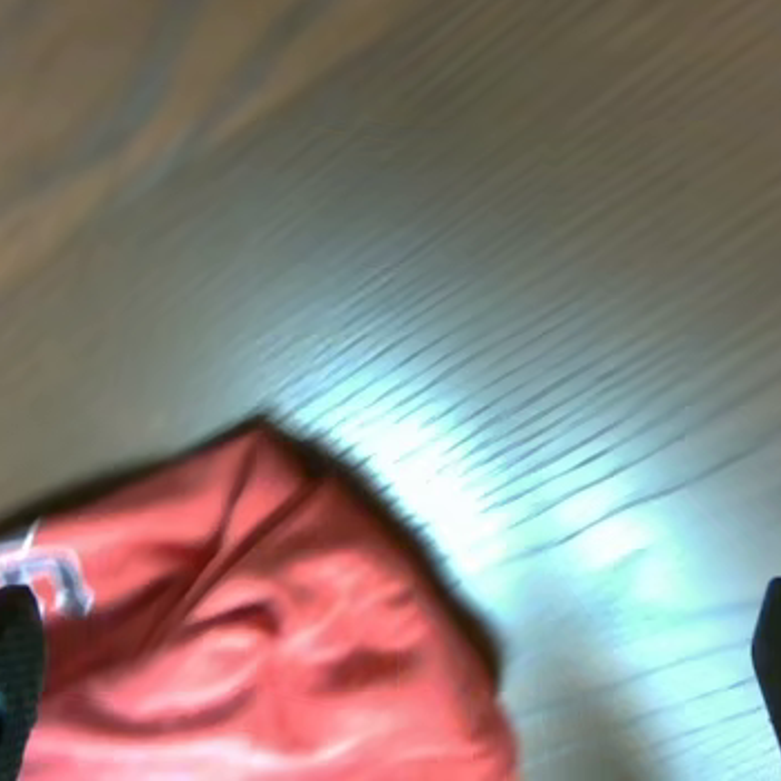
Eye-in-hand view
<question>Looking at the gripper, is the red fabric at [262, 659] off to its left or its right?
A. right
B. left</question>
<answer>B</answer>
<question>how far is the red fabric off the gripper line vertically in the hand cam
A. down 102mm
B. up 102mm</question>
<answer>A</answer>
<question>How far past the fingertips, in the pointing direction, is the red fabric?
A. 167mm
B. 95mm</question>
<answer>B</answer>
